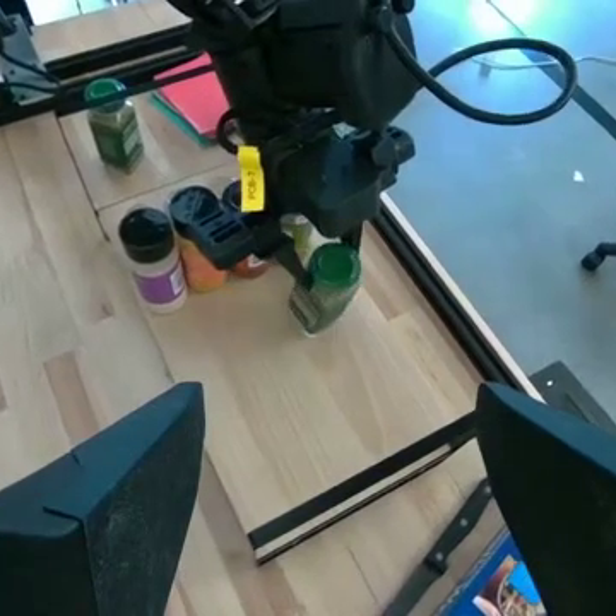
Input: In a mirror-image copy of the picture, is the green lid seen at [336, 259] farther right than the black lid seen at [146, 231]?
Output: No
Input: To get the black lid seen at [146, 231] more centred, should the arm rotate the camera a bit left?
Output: Yes
